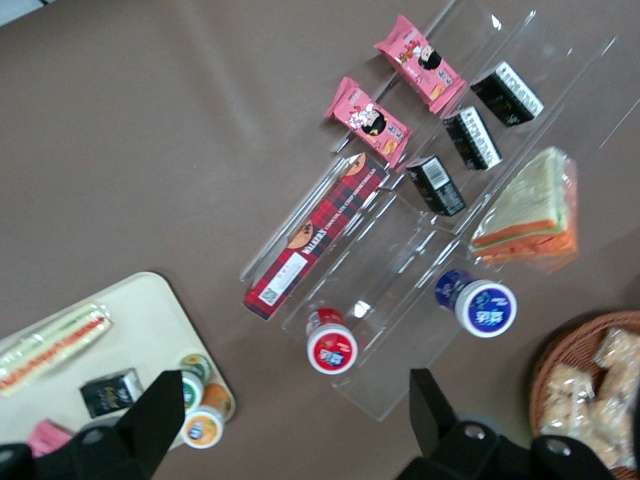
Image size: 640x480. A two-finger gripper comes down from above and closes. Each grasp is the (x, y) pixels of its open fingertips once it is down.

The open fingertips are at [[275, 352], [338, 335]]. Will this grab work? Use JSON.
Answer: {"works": false, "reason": "finger_hits_object"}

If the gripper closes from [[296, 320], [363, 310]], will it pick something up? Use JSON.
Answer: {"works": false, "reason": "slips"}

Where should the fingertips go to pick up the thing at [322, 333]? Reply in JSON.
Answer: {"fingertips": [[299, 349], [361, 333]]}

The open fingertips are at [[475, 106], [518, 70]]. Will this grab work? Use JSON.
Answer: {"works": true}

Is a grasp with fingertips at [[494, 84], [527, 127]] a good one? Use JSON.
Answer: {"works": false, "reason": "finger_hits_object"}

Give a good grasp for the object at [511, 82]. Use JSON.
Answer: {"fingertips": [[479, 70], [526, 125]]}

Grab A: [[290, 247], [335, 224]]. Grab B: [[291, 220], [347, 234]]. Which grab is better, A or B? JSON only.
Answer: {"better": "B", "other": "too_narrow"}

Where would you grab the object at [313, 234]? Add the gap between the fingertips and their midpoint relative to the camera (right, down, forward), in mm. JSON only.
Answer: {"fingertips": [[293, 220], [332, 251]], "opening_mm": 65, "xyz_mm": [-15, -6, 499]}

